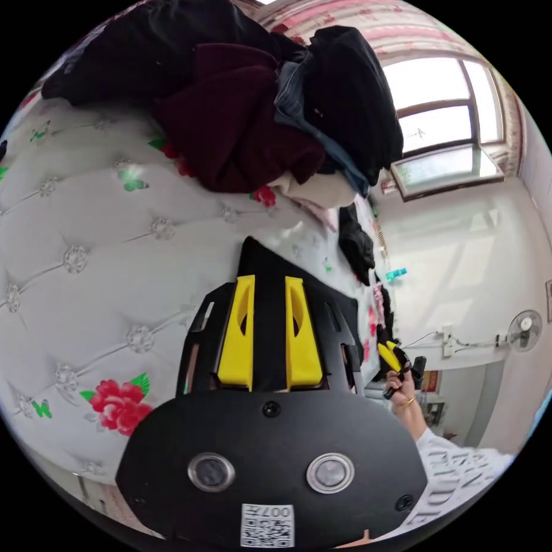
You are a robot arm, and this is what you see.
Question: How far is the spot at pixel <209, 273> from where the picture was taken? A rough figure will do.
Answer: 0.27 m

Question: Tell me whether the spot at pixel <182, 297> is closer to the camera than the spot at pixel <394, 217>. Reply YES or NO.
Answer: YES

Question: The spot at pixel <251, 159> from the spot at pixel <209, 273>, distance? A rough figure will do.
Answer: 0.24 m

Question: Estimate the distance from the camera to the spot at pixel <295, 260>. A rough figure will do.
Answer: 0.45 m

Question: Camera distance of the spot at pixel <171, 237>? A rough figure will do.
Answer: 0.23 m

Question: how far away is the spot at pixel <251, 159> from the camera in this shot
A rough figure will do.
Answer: 0.30 m

